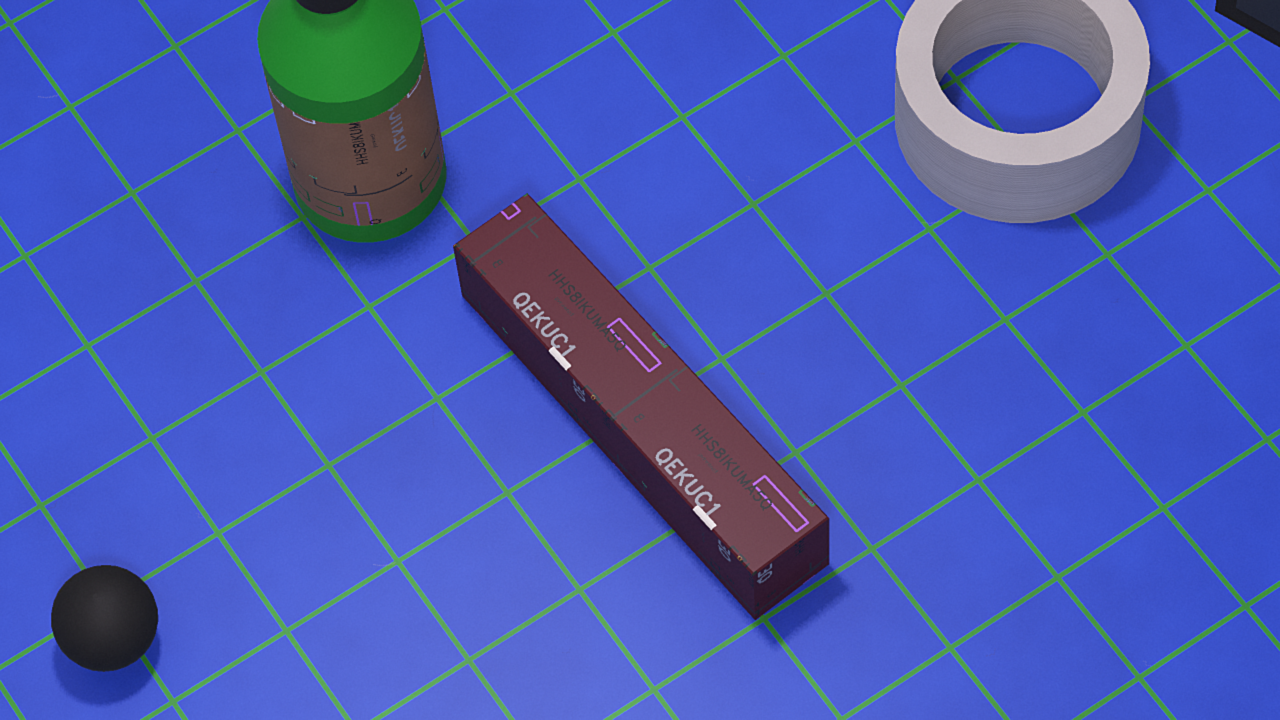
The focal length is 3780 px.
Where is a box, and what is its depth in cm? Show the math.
Location: (643, 406)
Edge pixels: (481, 225), (803, 582)
Apparent size = sqrt((803 - 481)^2 + (582 - 225)^2) = 481 px
Actual size: about 20.1 cm
Depth = focal length * actual size / apparent size = 3780 * 20.1 / 481 = 158.0 cm
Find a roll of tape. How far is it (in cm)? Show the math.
Location: (1012, 160)
Edge pixels: (895, 111), (1142, 111)
Apparent size = 1142 - 895 = 247 px
Actual size: about 10.4 cm
Depth = focal length * actual size / apparent size = 3780 * 10.4 / 247 = 159.2 cm
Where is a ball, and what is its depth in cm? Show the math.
Location: (104, 618)
Edge pixels: (51, 618), (157, 618)
Apparent size = 157 - 51 = 106 px
Actual size: about 4.2 cm
Depth = focal length * actual size / apparent size = 3780 * 4.2 / 106 = 149.8 cm
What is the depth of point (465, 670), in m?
1.522
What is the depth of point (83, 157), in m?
1.643
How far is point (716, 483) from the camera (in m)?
1.505
